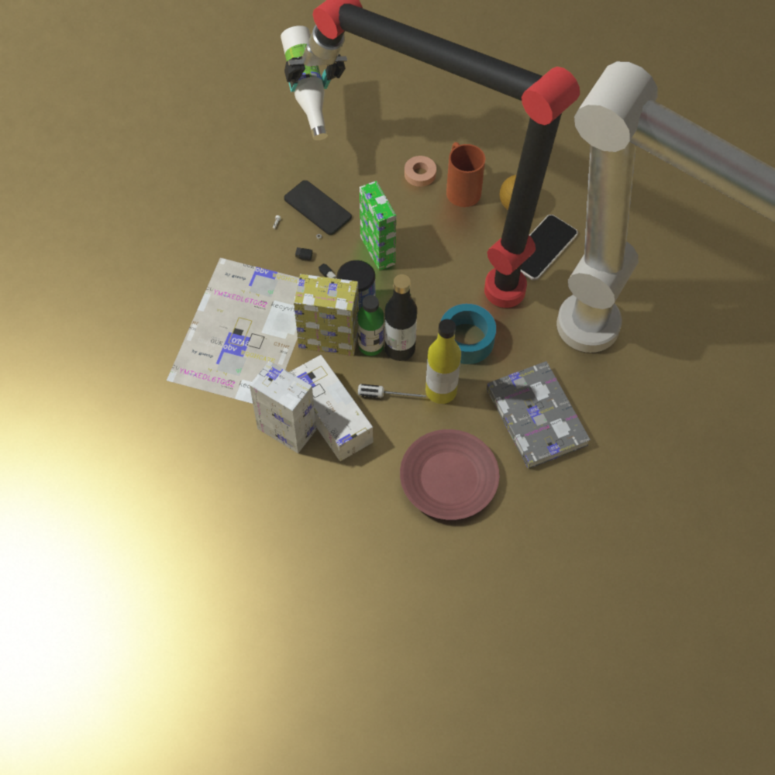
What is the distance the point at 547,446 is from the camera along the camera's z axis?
228.2cm

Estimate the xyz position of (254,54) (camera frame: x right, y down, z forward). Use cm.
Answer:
(-29.8, -74.6, 277.7)

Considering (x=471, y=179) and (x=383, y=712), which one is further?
(x=471, y=179)

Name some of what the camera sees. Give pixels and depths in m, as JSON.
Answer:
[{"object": "bottle", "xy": [401, 321], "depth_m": 2.271}, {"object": "book", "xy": [537, 415], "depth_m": 2.313}]

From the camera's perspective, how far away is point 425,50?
2.09 m

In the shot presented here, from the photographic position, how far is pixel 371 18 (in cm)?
217.4

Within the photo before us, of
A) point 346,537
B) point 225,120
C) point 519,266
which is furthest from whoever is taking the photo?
point 225,120

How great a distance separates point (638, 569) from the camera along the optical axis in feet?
7.19

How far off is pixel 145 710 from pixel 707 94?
5.743ft

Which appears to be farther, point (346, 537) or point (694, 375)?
point (694, 375)

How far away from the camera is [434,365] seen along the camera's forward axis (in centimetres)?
223.6

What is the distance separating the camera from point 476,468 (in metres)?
2.28

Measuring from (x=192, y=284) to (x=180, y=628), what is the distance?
0.71 m

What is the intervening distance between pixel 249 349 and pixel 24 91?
0.84m

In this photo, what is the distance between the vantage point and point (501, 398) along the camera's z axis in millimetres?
2329

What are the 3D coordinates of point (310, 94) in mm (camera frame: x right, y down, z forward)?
(-153, -582, 2465)

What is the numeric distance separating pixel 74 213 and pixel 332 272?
55.6cm

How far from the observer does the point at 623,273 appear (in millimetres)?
2234
